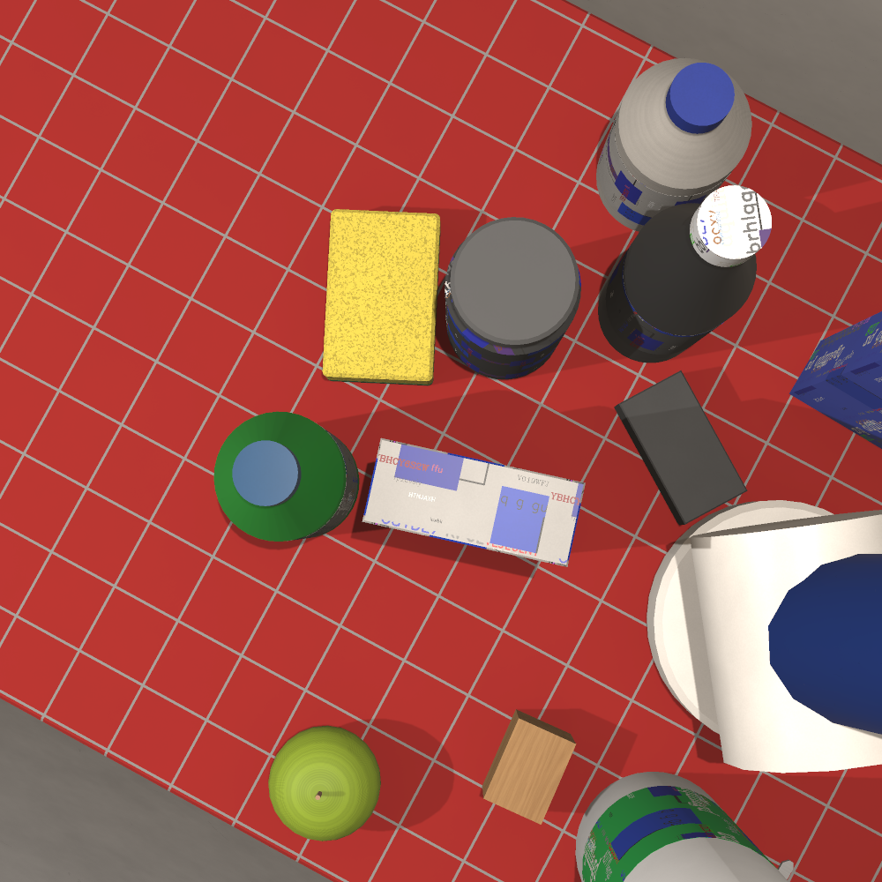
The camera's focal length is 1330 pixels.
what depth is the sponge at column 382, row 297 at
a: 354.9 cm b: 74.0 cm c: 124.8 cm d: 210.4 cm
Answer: b
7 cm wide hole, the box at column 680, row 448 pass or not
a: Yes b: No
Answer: a
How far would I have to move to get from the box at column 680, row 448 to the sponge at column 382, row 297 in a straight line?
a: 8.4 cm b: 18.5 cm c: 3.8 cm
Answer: b
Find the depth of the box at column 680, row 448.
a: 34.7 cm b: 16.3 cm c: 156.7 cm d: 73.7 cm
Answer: d
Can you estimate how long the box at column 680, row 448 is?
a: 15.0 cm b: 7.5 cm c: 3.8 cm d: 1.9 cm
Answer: b
